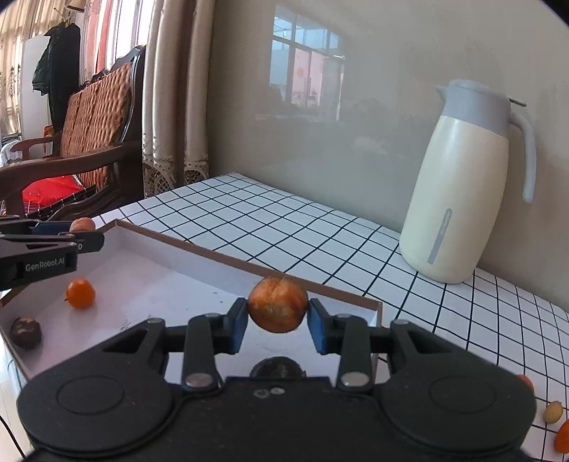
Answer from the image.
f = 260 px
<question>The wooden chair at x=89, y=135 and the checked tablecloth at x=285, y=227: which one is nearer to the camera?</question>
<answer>The checked tablecloth.</answer>
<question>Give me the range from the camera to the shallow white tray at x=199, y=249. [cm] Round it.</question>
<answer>27 centimeters.</answer>
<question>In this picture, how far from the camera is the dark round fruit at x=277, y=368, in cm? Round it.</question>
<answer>18 centimeters.</answer>
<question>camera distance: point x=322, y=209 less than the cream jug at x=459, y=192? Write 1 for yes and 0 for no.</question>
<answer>0</answer>
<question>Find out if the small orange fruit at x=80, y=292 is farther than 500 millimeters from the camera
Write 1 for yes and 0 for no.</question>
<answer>0</answer>
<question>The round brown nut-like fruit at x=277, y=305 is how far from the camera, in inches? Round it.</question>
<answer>5 inches.</answer>
